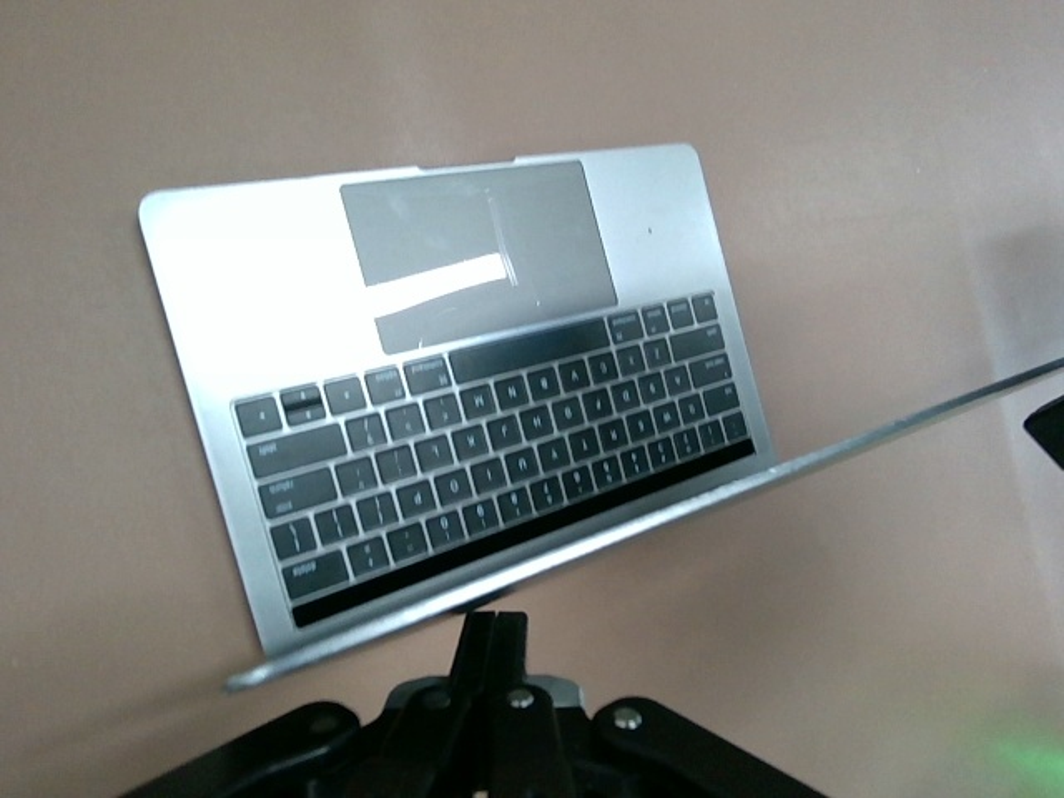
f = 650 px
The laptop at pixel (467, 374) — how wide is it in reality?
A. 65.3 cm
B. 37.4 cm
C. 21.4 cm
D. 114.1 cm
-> C
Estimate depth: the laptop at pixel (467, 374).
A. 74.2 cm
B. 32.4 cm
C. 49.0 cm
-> B
